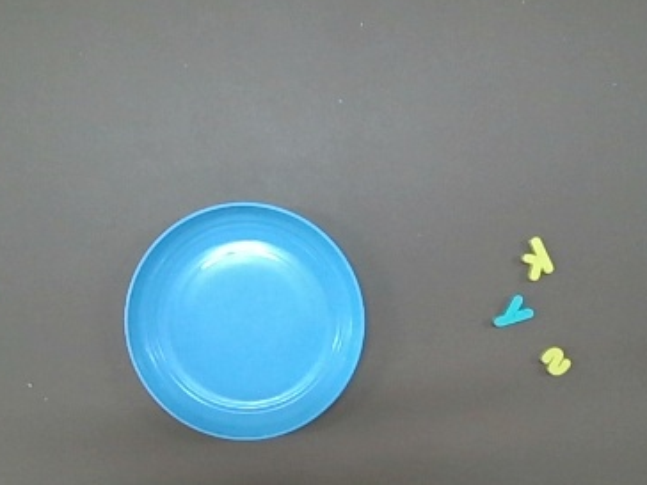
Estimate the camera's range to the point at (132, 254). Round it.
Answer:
~58 cm
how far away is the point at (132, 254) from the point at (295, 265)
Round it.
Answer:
~14 cm
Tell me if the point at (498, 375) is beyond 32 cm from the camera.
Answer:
yes
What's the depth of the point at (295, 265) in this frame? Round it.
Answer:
~58 cm
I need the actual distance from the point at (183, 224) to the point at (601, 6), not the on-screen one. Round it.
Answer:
~39 cm
